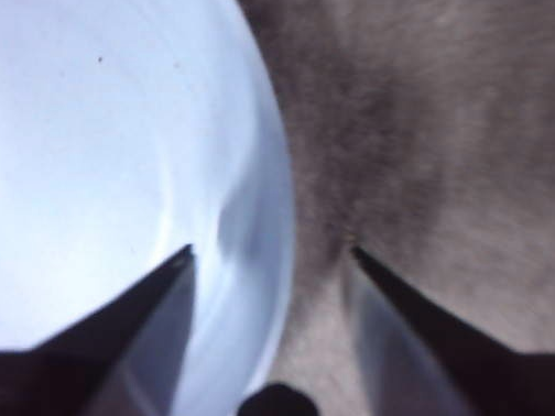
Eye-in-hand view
How far is the plate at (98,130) from my fingertips? [cm] Reply in plain English. -> The distance separating the plate from the fingertips is 7.1 centimetres.
